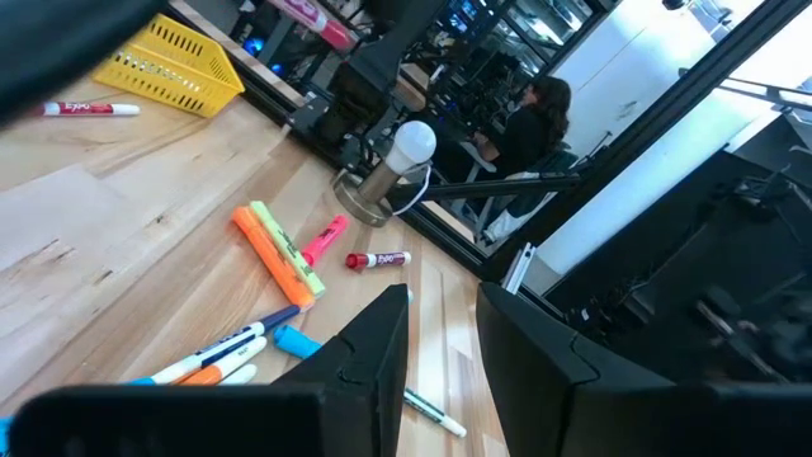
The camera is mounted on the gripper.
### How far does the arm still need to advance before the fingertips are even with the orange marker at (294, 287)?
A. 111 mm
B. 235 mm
B. 235 mm

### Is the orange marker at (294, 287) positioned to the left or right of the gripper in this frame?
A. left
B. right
A. left

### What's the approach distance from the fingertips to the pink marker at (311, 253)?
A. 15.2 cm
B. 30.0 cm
B. 30.0 cm

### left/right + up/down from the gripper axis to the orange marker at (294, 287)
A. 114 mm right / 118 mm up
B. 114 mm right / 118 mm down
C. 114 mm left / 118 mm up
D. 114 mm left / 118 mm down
D. 114 mm left / 118 mm down

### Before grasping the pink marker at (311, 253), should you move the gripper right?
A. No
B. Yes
A. No

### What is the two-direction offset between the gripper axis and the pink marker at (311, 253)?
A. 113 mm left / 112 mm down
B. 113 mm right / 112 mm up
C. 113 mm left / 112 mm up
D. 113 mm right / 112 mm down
A. 113 mm left / 112 mm down

